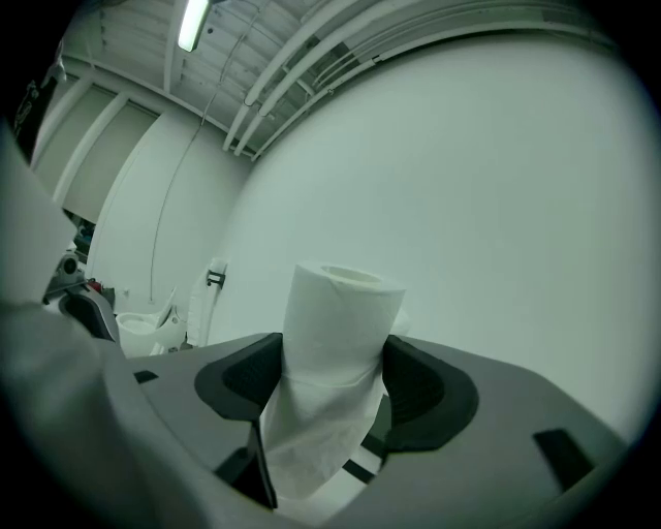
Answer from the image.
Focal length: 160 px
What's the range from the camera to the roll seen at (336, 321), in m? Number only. 0.071
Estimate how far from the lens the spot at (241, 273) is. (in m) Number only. 0.704
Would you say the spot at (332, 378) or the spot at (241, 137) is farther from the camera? spot at (241, 137)
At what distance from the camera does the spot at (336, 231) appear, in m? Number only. 0.352
